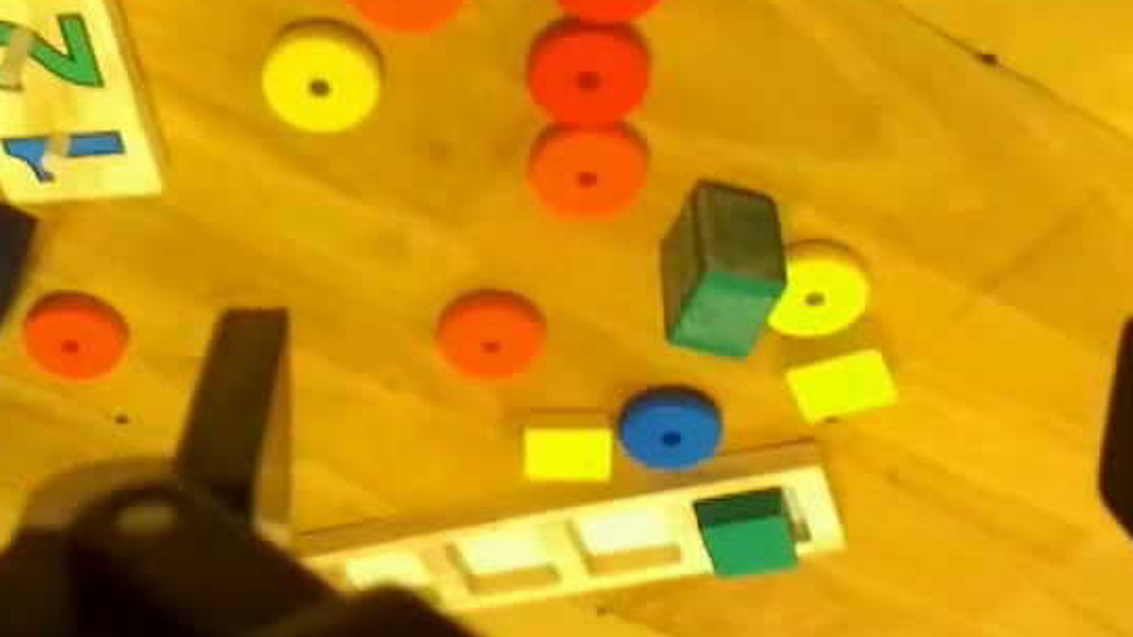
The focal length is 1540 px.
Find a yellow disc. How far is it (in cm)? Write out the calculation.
Location: (323, 68)
Opposite edges: (262, 76), (382, 76)
Size in the image = 382 − 262 = 120 px
Physical size ≈ 3.7 cm
Depth = focal length × physical size ÷ size in the image = 1540 × 3.7 ÷ 120 = 47.5 cm
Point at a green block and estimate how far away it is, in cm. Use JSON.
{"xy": [742, 518], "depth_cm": 57.2}
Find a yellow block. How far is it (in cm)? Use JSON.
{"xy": [845, 382], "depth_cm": 53.3}
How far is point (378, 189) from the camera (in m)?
0.510
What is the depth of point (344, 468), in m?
0.608
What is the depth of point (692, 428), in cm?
56.3
